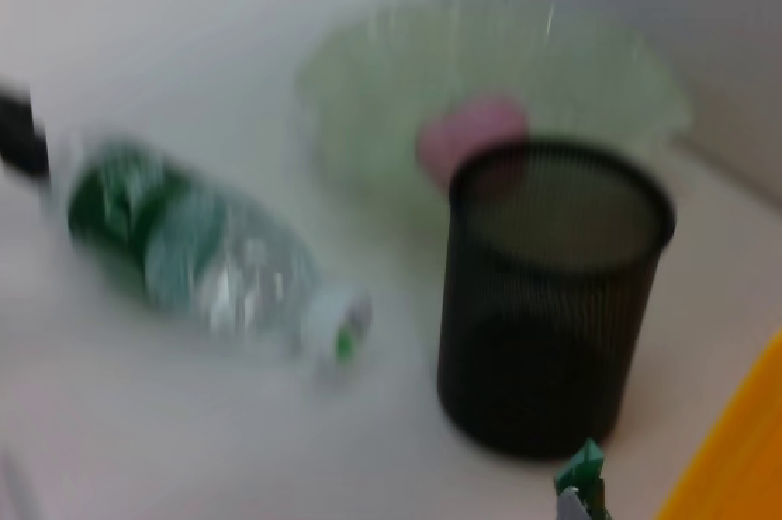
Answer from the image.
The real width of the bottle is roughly 6.3 cm.
